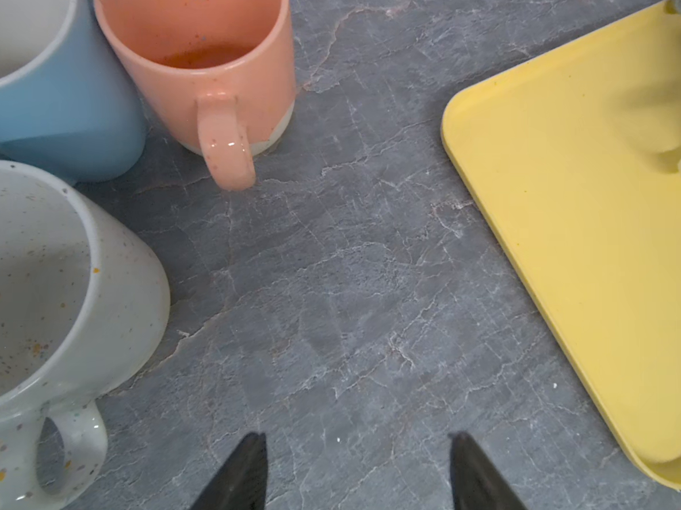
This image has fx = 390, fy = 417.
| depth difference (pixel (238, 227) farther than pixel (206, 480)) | 3 cm |
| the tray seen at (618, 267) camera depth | 26 cm |
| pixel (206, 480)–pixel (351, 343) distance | 10 cm |
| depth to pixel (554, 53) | 28 cm |
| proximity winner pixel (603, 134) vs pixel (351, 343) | pixel (351, 343) |
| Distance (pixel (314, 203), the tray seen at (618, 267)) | 21 cm |
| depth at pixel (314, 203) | 26 cm |
